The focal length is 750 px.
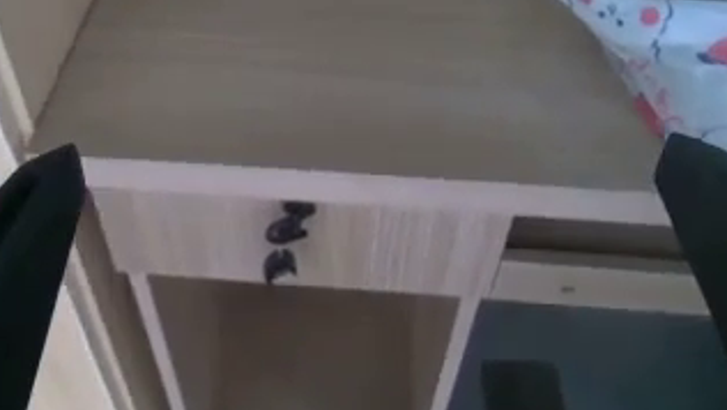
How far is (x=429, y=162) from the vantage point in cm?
45.4

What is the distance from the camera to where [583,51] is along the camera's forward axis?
52.8cm

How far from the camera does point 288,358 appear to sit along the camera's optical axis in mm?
925

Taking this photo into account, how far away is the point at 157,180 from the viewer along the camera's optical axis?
0.446 meters

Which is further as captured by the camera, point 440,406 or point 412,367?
point 412,367

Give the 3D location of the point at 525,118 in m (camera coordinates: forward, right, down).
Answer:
(0.485, 0.101, -0.054)

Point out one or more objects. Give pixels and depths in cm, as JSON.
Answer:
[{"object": "keyed drawer", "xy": [297, 240], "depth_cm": 50.0}]

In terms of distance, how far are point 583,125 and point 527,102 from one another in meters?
0.037

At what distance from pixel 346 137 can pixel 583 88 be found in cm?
16.4

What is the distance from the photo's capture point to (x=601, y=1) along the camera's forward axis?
1.492 ft

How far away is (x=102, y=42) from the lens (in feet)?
1.637

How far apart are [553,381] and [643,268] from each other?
0.552 meters

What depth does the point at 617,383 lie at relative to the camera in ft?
3.452

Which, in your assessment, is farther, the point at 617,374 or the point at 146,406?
the point at 617,374

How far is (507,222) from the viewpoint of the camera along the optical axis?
49.1 centimetres

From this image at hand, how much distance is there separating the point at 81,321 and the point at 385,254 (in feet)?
0.801

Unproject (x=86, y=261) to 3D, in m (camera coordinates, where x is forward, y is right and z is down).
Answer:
(0.536, -0.204, 0.042)

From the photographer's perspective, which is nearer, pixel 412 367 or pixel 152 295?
pixel 152 295
